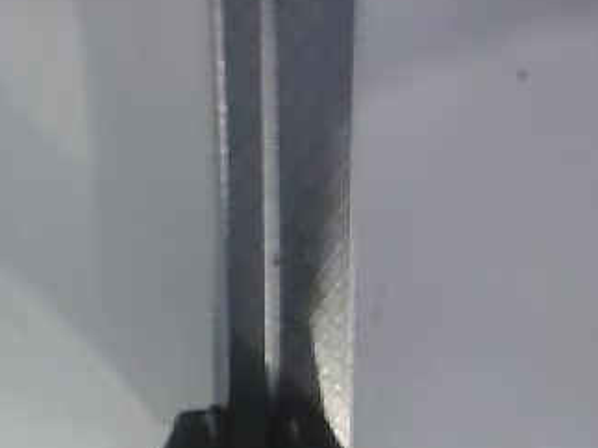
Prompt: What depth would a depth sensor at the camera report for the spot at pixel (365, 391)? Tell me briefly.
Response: Looks like 0.125 m.

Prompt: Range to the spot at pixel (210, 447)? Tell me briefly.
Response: Close to 0.102 m.

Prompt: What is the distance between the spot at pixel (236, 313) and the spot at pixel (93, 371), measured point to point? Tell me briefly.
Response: 0.021 m or so.

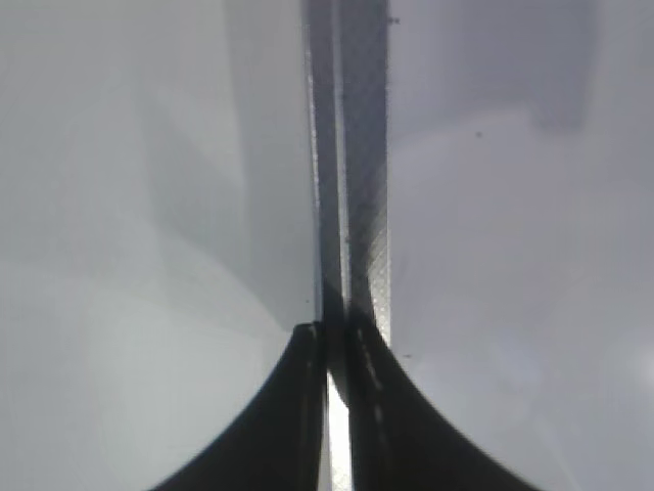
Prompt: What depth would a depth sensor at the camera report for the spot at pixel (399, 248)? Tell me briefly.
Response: Looks like 0.118 m.

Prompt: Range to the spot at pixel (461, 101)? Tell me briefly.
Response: Close to 0.108 m.

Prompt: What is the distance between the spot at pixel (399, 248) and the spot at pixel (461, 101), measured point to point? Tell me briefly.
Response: 0.035 m or so.

